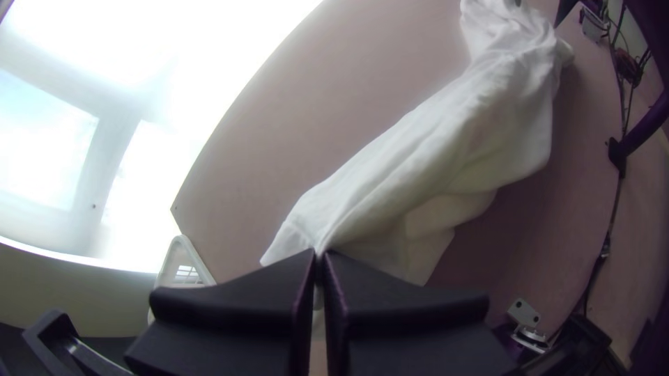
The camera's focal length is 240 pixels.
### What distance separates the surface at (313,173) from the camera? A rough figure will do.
approx. 0.37m

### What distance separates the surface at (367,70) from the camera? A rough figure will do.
approx. 0.37m

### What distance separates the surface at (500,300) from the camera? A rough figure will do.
approx. 0.21m

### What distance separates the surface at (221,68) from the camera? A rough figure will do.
approx. 0.57m

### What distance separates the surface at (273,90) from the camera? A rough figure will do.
approx. 0.47m

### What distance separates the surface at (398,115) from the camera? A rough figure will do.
approx. 0.33m

